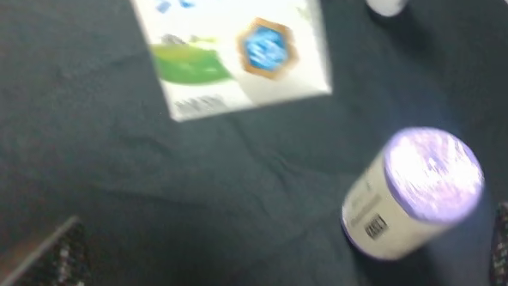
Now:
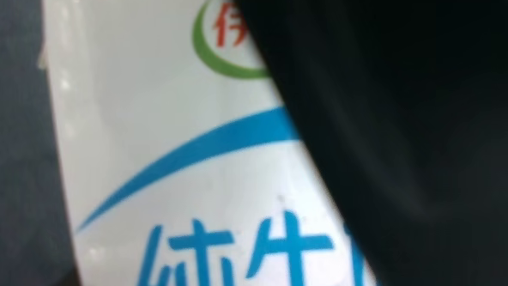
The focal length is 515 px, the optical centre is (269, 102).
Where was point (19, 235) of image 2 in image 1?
[107, 122]
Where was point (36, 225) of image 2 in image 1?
[118, 114]
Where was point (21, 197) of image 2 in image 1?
[104, 96]
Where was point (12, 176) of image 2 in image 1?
[95, 82]
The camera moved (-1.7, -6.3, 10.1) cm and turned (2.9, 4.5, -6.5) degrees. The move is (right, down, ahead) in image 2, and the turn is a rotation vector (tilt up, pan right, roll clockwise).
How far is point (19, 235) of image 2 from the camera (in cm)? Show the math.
In image 1: (107, 122)
Lens distortion: small
Without the rotation = (107, 122) rotated by (-2.9, -4.5, 6.5) degrees = (58, 128)
Shift in y = 128 - 235 = -107 px
Pixels from centre = 128 - 102 = 26 px
Depth = (focal length × move down - pixels from centre × move ahead) / shift = (515 × (-6.3) - 26 × 10.1) / (-107) = (-3244.5 - 262.6) / (-107) = -3507.1 / (-107) = 32.8 cm
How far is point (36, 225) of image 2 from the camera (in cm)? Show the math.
In image 1: (118, 114)
Lens distortion: small
Without the rotation = (118, 114) rotated by (-2.9, -4.5, 6.5) degrees = (71, 121)
Shift in y = 121 - 225 = -104 px
Pixels from centre = 121 - 102 = 19 px
Depth = (focal length × move down - pixels from centre × move ahead) / shift = (515 × (-6.3) - 19 × 10.1) / (-104) = (-3244.5 - 191.9) / (-104) = -3436.4 / (-104) = 33.0 cm
